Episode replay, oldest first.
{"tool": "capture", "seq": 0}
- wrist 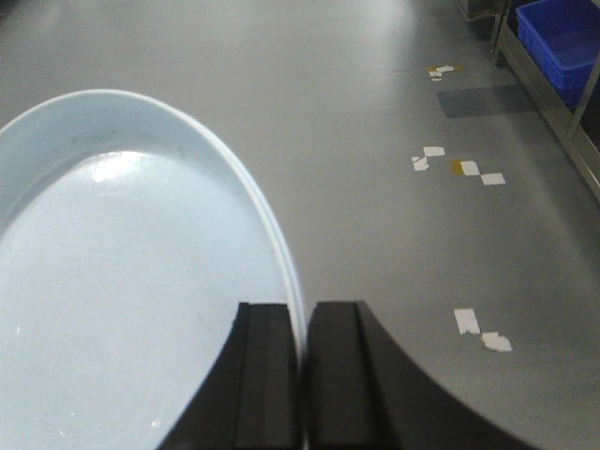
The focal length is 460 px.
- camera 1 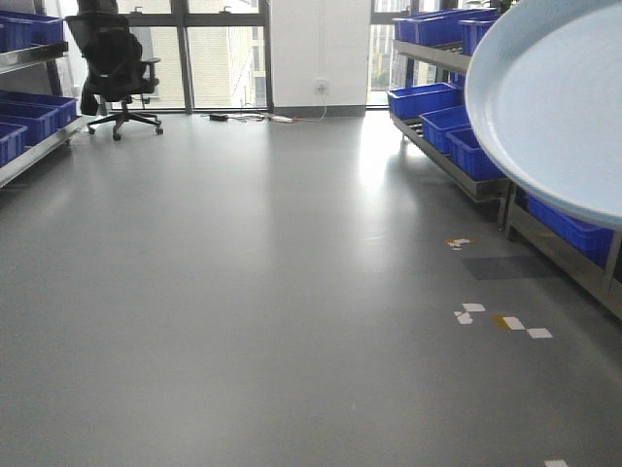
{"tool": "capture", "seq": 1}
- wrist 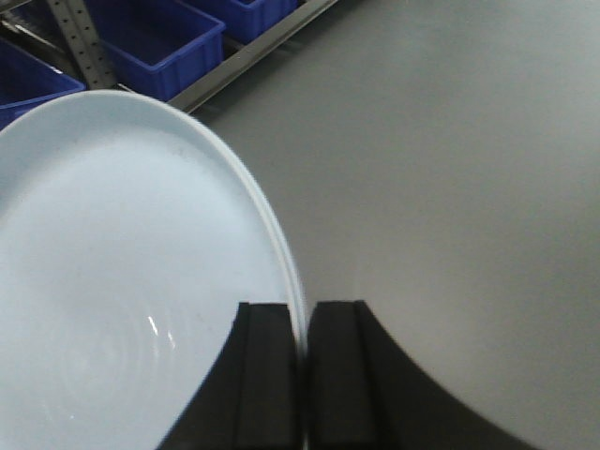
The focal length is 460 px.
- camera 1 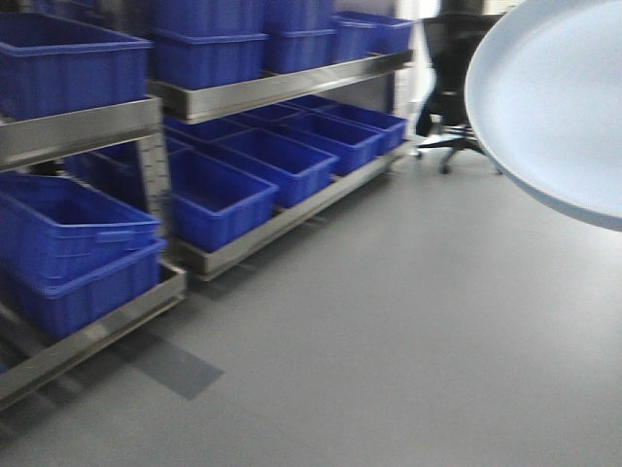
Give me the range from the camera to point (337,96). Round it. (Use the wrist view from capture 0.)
Close to 77in.

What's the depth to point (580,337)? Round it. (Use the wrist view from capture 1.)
Depth: 43in.

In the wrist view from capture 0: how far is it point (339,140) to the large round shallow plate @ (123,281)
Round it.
Best guess: 63in.

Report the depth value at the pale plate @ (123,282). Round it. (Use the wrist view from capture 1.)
It's 7in away.

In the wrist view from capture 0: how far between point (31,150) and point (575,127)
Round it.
Just about 65in.

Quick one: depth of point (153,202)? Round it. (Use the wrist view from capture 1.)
Point (153,202) sits about 7in away.

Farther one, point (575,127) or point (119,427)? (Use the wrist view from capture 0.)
It would be point (575,127).

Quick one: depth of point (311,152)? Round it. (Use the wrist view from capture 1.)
Close to 70in.

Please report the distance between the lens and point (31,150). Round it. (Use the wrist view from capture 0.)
Approximately 7in.

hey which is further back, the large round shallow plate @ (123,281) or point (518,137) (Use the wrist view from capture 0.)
Point (518,137) lies farther out.

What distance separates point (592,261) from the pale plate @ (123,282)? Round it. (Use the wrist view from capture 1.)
approx 53in

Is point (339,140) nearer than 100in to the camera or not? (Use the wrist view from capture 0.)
Yes.

